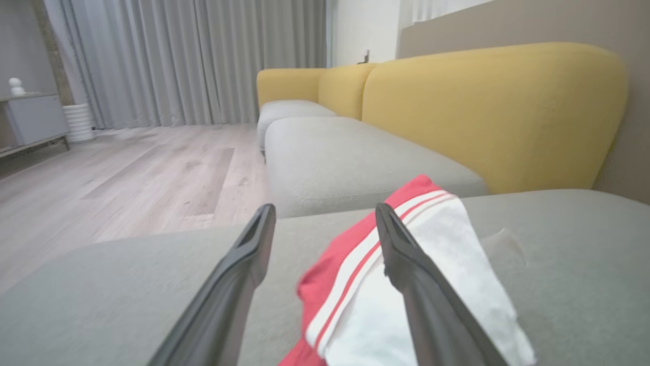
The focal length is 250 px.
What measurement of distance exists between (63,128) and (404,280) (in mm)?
3135

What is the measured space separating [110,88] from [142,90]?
360 mm

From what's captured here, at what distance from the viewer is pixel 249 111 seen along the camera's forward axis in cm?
349.6

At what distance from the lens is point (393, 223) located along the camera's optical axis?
0.299 feet

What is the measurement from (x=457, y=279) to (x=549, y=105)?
2.114 ft

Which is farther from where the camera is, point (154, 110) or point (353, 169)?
point (154, 110)

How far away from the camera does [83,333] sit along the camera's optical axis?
0.20 meters

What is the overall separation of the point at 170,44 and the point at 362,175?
3477 mm

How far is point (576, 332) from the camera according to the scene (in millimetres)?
195

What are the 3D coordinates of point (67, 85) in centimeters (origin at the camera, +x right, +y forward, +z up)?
(-250.6, 234.6, 95.0)

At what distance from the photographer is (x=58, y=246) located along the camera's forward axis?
35.70 inches

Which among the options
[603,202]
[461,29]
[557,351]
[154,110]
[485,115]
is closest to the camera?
[557,351]

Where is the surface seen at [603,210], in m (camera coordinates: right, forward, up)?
(0.485, 0.409, -0.047)

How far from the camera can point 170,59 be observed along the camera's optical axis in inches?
120.22

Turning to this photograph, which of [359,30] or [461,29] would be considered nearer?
[461,29]

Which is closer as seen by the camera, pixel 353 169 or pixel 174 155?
pixel 353 169

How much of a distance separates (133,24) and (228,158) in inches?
92.71

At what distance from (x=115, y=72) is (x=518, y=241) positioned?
13.331 feet

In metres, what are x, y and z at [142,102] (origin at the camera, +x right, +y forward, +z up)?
(-2.291, 3.134, 1.019)

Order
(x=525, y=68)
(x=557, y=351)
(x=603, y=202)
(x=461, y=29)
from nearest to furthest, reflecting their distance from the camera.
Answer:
(x=557, y=351), (x=603, y=202), (x=525, y=68), (x=461, y=29)

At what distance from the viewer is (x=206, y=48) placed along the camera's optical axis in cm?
311.6

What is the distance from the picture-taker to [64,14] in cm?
262.6

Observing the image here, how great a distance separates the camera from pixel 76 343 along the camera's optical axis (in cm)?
19.1
